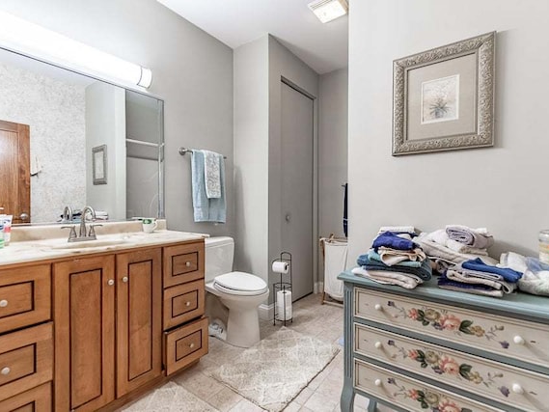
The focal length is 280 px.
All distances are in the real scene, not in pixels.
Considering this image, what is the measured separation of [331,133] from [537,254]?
237 centimetres

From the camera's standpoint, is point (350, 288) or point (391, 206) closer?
point (350, 288)

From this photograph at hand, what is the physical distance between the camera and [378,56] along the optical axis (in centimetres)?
151

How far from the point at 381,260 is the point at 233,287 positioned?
1190 millimetres

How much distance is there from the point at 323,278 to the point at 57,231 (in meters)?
2.54

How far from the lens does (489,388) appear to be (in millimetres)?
940

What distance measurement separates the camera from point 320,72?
3.26 m

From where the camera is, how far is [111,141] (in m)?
1.86

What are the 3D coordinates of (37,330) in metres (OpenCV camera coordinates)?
(-0.95, 0.50, 1.09)

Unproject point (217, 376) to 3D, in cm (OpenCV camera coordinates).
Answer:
(-35, 104, 168)

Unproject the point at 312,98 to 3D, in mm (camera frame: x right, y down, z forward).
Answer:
(437, -1247, 3249)

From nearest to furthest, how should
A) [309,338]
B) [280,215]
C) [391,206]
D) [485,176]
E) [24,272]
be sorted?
[24,272] < [485,176] < [391,206] < [309,338] < [280,215]

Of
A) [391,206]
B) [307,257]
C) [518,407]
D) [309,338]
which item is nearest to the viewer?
[518,407]

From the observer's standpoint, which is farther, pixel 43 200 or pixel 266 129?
pixel 266 129

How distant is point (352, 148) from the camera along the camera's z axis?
160 cm

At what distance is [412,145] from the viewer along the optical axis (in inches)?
55.7

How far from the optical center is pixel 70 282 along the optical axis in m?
1.19

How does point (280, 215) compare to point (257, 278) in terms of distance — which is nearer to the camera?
point (257, 278)

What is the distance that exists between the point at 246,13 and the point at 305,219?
6.71 ft

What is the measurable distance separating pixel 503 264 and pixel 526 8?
3.50 ft

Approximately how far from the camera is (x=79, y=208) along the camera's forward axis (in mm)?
1722

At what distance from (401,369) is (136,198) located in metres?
1.89

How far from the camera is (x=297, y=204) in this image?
10.0ft
